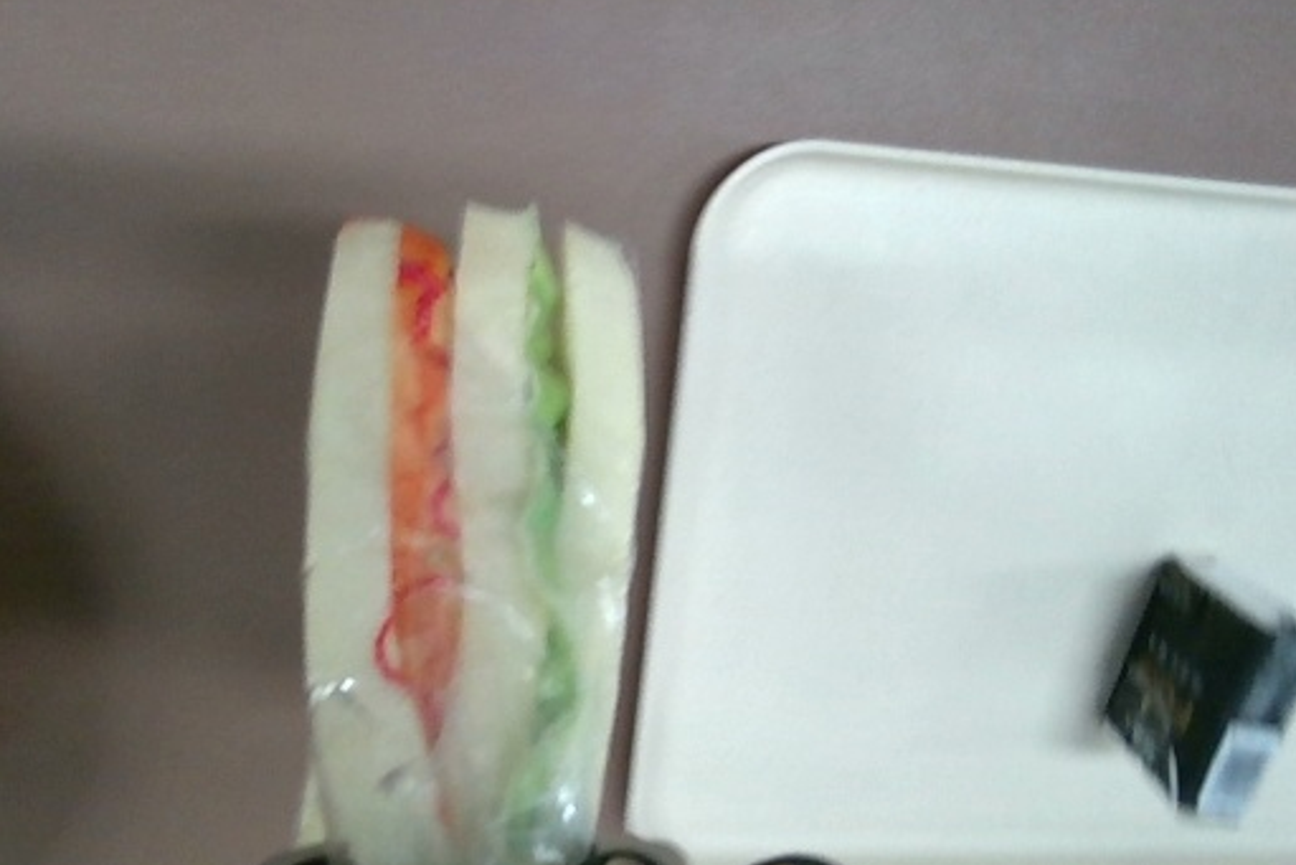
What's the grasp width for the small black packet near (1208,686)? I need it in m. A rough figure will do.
Around 0.06 meters.
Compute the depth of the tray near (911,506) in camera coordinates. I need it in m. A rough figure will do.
Around 0.34 meters.
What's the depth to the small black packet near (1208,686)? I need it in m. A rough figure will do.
Around 0.32 meters.
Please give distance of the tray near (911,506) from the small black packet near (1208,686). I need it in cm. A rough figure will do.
Around 11 centimeters.
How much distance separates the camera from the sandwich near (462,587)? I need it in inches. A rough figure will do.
Around 5 inches.
